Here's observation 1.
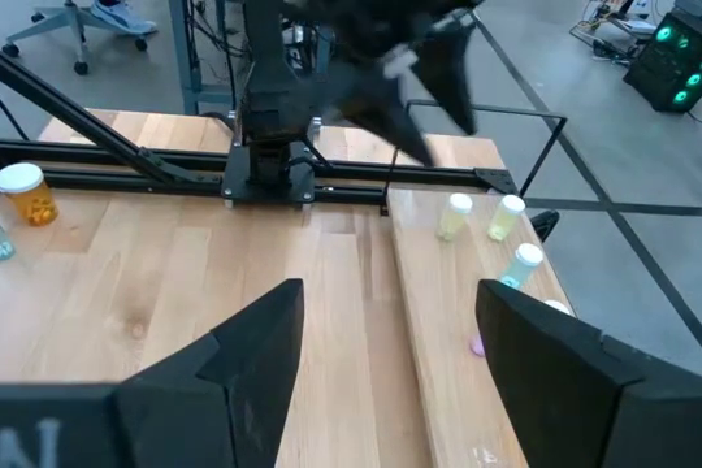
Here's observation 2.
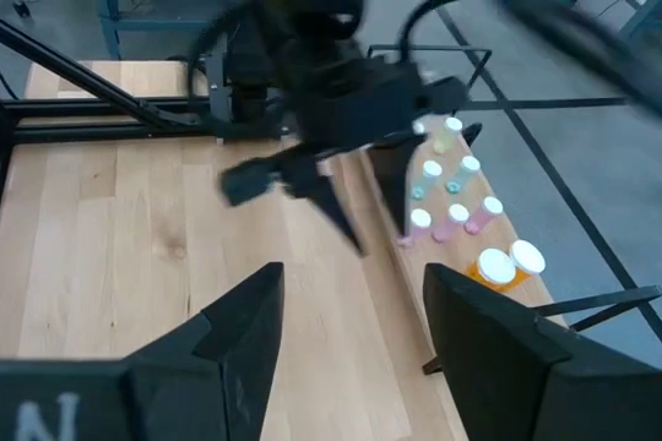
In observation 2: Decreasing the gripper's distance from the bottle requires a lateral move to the right.
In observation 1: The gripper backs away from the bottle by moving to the left.
